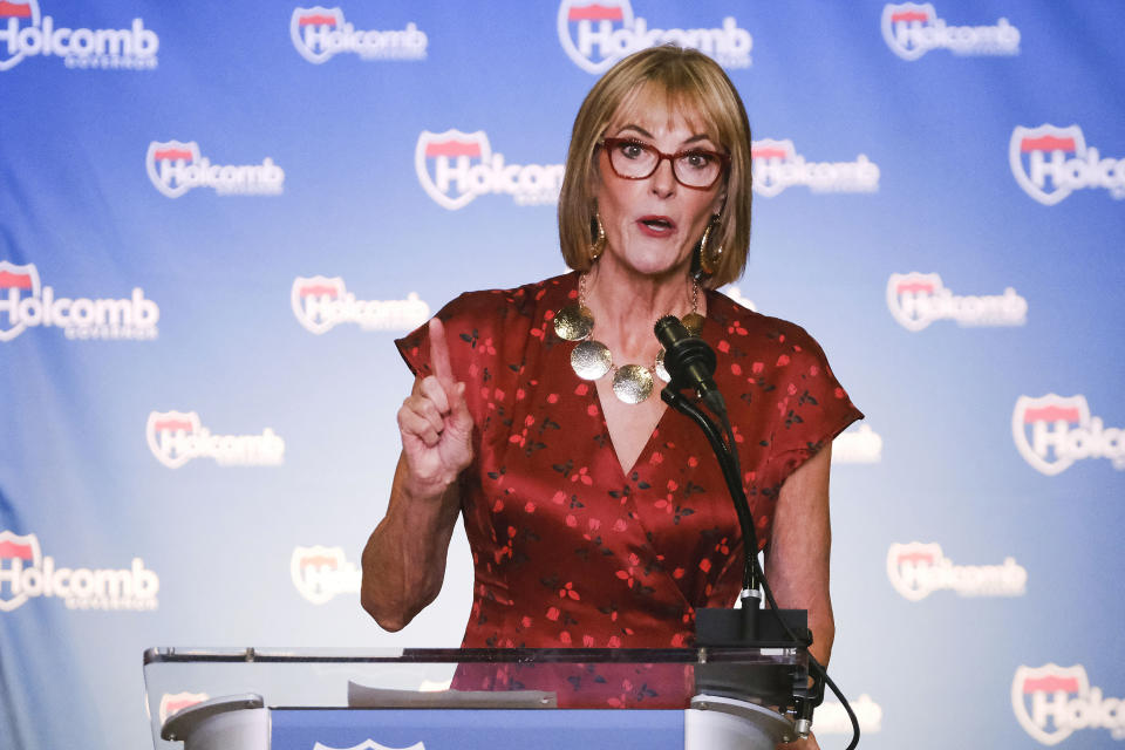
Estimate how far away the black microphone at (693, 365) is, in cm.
688.3
